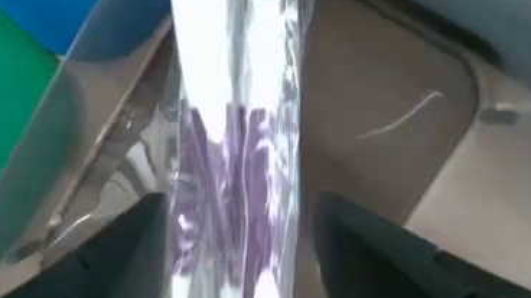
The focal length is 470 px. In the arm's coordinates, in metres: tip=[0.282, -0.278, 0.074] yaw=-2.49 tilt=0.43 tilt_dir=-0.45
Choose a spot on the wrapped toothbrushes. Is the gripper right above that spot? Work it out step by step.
Wrapped toothbrushes: at (222, 143)
Where the gripper would land: (255, 195)
Error right in the image ≈ -0.009 m
Error up in the image ≈ 0.014 m
Image right, in the arm's axes = (cos(yaw), sin(yaw)) = (cos(-2.49), sin(-2.49)) = (-0.795, -0.606)
Image up, in the arm's axes = (-sin(yaw), cos(yaw)) = (0.606, -0.795)
Move = error right · image right + error up · image up = -0.009 · (-0.795, -0.606) + 0.014 · (0.606, -0.795) = (0.016, -0.006) m
Goal = tip + move = (0.282, -0.278) + (0.016, -0.006) = (0.298, -0.284) m
Distance to move = √(0.016² + (-0.006)²) = 0.017 m
Lined up (within 0.02 m)? 0.017 < 0.02, so yes
